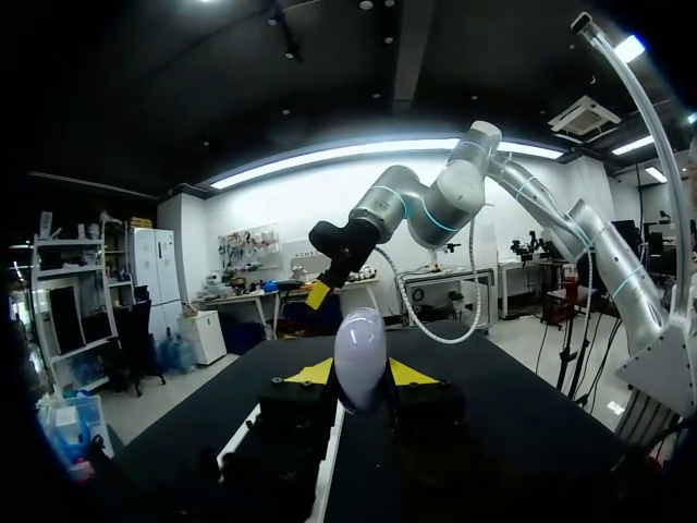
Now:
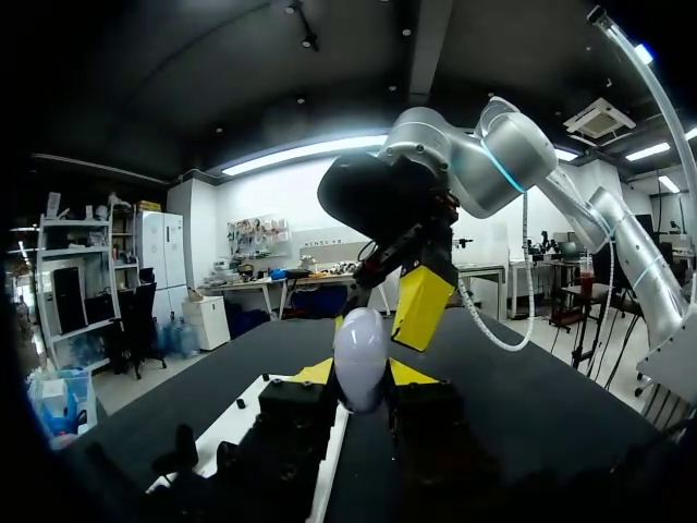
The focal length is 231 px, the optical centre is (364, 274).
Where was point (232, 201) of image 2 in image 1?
[222, 214]
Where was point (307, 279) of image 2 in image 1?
[299, 290]
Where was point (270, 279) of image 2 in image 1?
[263, 291]
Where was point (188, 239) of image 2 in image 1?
[180, 254]
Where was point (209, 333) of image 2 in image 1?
[206, 348]
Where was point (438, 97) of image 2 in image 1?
[423, 102]
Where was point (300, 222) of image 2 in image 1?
[289, 233]
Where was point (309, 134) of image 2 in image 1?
[296, 145]
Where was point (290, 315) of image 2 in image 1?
[283, 326]
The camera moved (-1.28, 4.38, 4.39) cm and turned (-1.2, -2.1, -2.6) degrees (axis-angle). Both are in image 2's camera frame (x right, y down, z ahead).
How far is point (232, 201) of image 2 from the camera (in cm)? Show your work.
Same point in image 1: (222, 214)
Lens distortion: too large to triangulate
Depth by eye: about 327.6 cm
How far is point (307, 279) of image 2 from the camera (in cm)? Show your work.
Same point in image 1: (299, 290)
Lens distortion: small
Corrected for the turn = (299, 290) rotated by (1.2, 2.1, 2.6) degrees = (308, 282)
Disparity in y = 282 - 279 = 3 px, too small to triangulate
Depth by eye: about 263.3 cm
